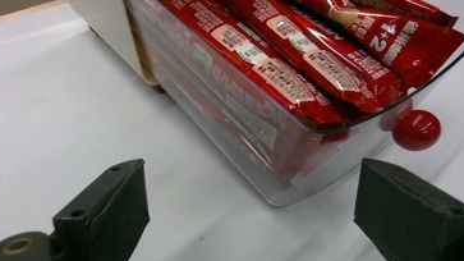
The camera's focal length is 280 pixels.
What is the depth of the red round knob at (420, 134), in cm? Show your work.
Real span ≈ 1.5 cm
Endpoints: (404, 117), (431, 145)
Span in the image = √((431 − 404)² + (145 − 117)²) = 39 px
Depth = focal length × real span ÷ span in the image = 280 × 1.5 ÷ 39 = 10.8 cm
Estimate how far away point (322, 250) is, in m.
0.118
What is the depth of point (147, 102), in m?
0.190
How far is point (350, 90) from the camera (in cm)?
10.8
